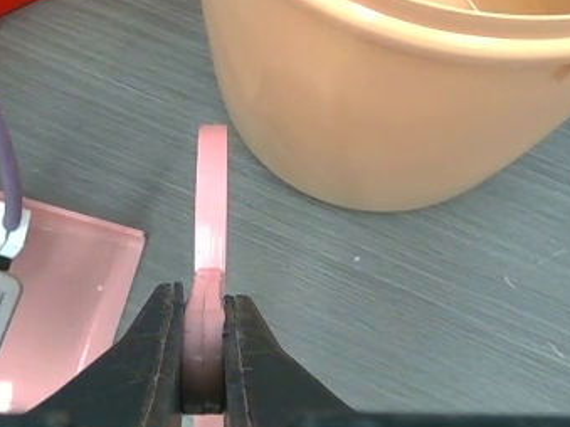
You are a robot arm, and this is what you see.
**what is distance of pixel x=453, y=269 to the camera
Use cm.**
In camera coordinates, pixel x=453, y=269 has a depth of 42.6 cm.

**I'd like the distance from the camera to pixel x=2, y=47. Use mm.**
Pixel x=2, y=47 has a depth from the camera of 452 mm.

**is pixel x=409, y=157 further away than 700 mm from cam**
no

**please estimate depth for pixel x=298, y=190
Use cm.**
The distance from the camera to pixel x=298, y=190 is 43.5 cm.

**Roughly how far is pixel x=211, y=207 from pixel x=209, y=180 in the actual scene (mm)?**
A string stretched from pixel x=211, y=207 to pixel x=209, y=180 would measure 9 mm.

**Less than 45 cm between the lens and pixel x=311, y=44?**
yes

